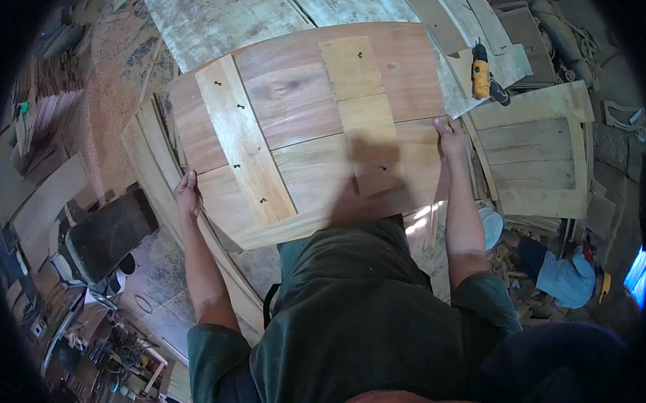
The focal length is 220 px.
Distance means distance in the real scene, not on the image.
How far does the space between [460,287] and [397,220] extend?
34.8cm

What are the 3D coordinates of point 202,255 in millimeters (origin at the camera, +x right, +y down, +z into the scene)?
(-277, 123, 432)

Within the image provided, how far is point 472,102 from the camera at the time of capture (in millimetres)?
506

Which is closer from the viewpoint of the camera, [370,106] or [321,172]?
[370,106]

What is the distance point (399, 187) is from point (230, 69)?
21.30 inches

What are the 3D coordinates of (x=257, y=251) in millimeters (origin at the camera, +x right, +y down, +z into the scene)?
(-495, 374, 1548)

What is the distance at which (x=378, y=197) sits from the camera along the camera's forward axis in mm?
570

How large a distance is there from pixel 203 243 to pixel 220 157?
21.9cm

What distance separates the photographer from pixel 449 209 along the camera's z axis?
0.448 metres

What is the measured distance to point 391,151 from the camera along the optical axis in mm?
520

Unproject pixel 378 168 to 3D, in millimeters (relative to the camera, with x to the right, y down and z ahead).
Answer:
(140, -83, 535)

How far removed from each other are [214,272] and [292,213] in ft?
0.806

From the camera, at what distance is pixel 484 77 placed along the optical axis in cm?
42.0

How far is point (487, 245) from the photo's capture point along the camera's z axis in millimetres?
1273

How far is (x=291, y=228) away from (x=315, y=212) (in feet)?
0.257

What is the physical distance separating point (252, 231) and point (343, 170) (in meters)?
0.297

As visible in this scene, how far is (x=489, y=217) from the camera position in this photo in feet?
4.073

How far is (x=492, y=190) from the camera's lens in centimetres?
133.3

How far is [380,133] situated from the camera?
0.502 metres
